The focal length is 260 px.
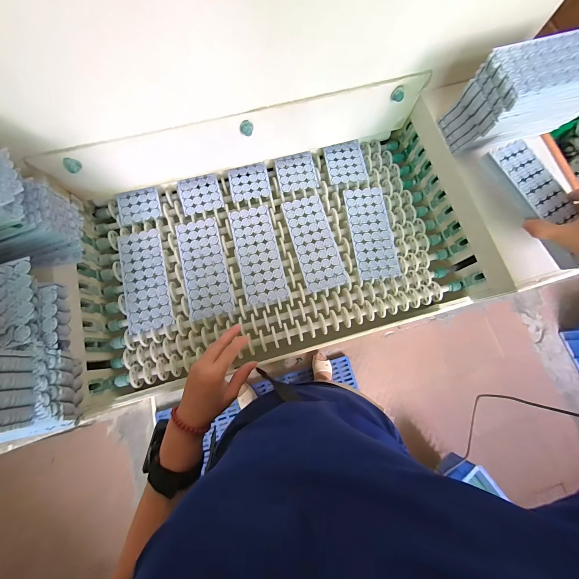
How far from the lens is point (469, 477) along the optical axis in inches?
38.93

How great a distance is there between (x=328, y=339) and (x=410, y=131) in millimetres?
482

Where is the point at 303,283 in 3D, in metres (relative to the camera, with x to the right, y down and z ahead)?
(0.028, -0.011, 0.516)

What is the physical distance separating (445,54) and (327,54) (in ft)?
0.67

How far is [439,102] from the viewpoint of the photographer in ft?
1.64

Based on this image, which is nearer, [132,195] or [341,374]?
[132,195]

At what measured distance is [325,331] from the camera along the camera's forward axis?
50.0cm

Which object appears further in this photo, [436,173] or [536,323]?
[536,323]

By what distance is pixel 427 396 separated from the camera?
4.526 ft

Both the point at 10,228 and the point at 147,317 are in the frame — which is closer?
the point at 10,228

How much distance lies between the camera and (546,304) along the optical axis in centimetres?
144.2

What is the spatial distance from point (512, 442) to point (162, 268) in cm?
163.5

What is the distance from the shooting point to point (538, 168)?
0.39 m

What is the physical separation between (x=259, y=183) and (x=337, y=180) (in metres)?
0.17

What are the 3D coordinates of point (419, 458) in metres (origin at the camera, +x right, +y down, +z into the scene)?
(0.653, 0.845, 1.294)

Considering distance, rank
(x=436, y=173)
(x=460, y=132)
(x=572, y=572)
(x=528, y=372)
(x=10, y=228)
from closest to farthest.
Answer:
(x=572, y=572) < (x=10, y=228) < (x=460, y=132) < (x=436, y=173) < (x=528, y=372)

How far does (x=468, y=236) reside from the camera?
0.49 meters

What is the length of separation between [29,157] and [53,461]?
1639mm

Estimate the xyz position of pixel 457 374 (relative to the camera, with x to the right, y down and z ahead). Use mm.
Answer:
(922, 466, 1418)

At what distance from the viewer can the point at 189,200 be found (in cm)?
54.5

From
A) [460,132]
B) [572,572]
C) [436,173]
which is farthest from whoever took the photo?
[436,173]

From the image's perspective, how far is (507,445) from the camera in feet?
3.96

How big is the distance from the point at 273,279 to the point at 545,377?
1.76 metres
